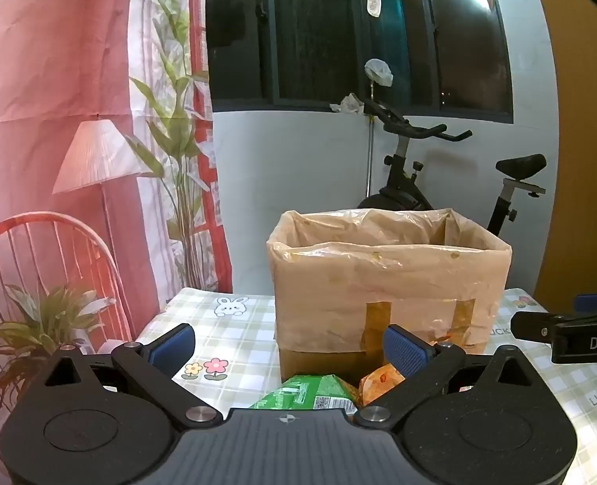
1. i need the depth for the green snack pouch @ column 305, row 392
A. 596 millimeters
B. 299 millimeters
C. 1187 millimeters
B
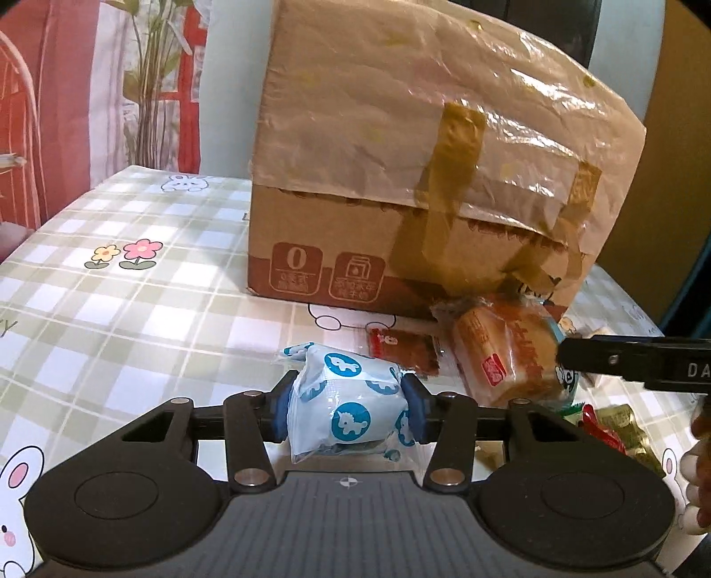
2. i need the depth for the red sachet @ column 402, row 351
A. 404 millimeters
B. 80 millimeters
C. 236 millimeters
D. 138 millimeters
C
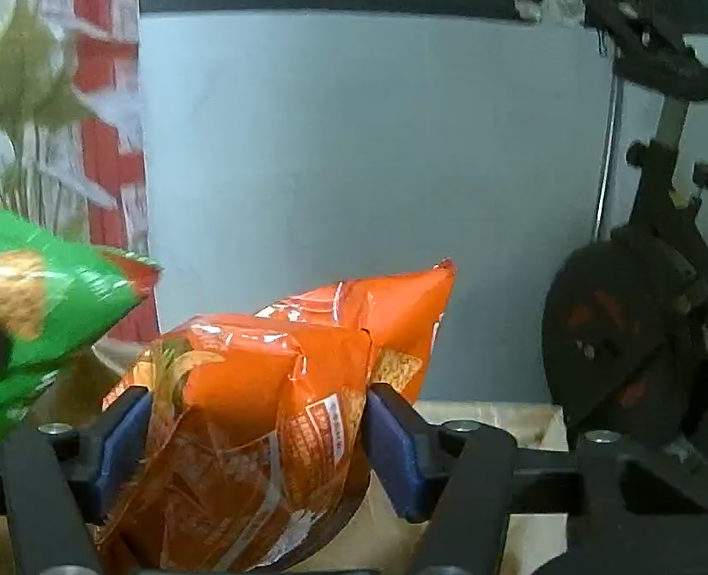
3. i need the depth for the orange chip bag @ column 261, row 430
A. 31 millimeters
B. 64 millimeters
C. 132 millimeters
C
